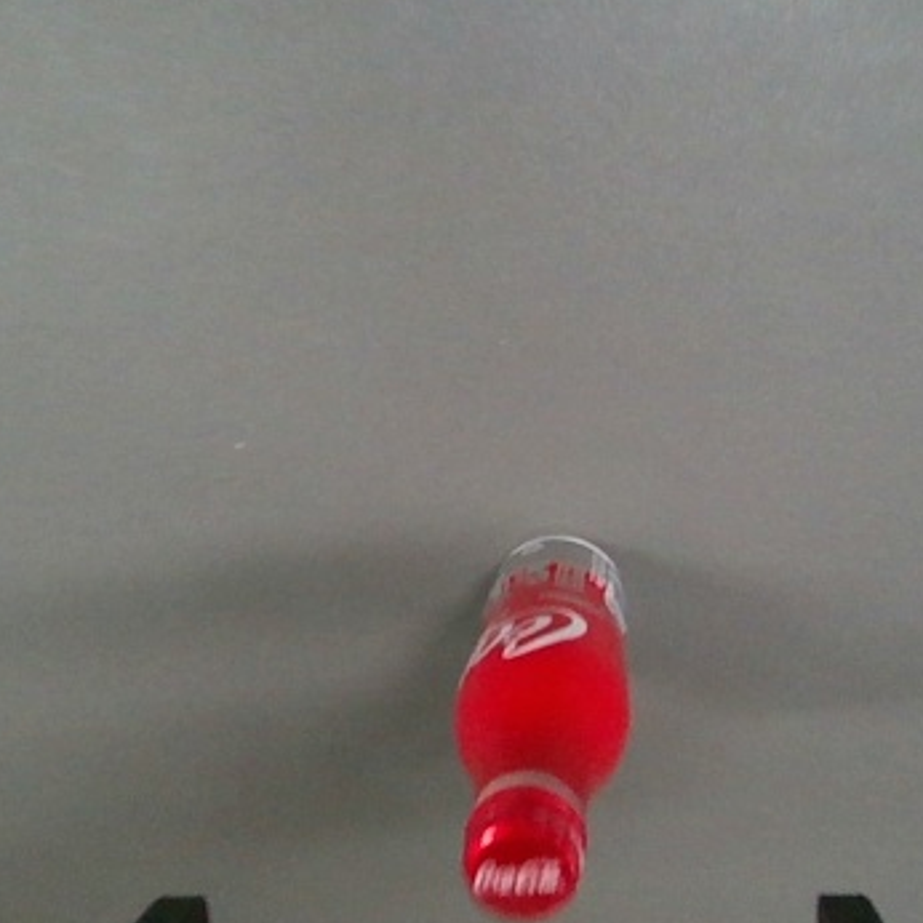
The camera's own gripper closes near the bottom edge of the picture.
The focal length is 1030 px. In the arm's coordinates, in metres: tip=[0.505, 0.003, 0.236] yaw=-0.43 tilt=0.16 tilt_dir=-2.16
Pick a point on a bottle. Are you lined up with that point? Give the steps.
Bottle: pixel (548, 734)
Where the gripper would land: (546, 606)
Offset right in the picture ≈ 0.002 m
Offset up in the picture ≈ -0.018 m
Picture right, in the arm's axes = (cos(yaw), sin(yaw)) = (cos(-0.43), sin(-0.43)) = (0.909, -0.417)
Picture up, in the arm's axes = (-sin(yaw), cos(yaw)) = (0.417, 0.909)
Move = offset right × picture right + offset up × picture up = 0.002 × (0.909, -0.417) + (-0.018) × (0.417, 0.909) = (-0.006, -0.017) m
New position = tip + move = (0.505, 0.003) + (-0.006, -0.017) = (0.499, -0.014) m
Distance to move = √((-0.006)² + (-0.017)²) = 0.018 m
Lined up (within 0.02 m)? 0.018 < 0.02, so yes
